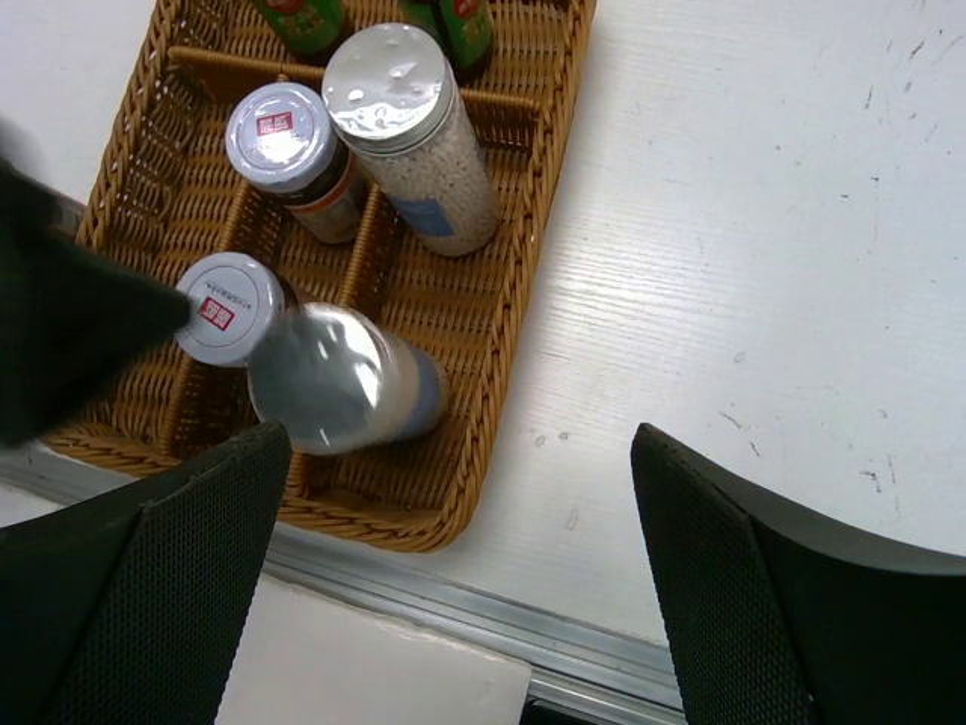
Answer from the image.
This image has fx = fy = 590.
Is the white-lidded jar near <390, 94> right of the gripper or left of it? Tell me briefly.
Should be left.

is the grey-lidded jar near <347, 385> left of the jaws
yep

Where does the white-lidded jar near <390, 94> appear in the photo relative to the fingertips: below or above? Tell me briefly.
The white-lidded jar near <390, 94> appears above the fingertips in the photo.

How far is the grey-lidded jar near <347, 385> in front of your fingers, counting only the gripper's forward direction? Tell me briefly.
6.2 cm more.

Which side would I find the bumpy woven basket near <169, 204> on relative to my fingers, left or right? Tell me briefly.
I'd say left.

